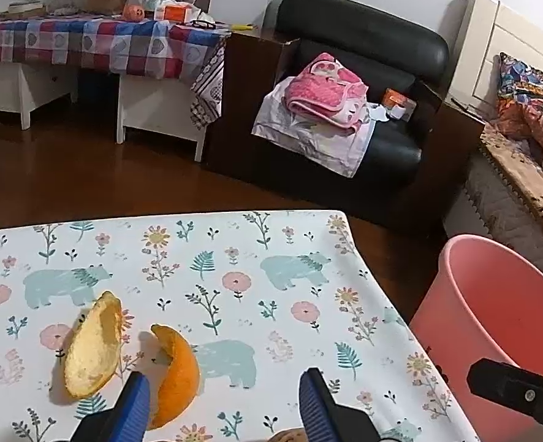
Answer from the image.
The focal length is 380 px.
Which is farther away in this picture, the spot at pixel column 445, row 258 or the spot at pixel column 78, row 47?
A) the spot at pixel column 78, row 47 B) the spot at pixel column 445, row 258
A
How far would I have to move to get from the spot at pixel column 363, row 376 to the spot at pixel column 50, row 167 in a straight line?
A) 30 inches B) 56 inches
B
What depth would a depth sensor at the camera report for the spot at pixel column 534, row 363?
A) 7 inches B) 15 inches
B
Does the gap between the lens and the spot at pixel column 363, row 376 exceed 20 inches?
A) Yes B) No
B
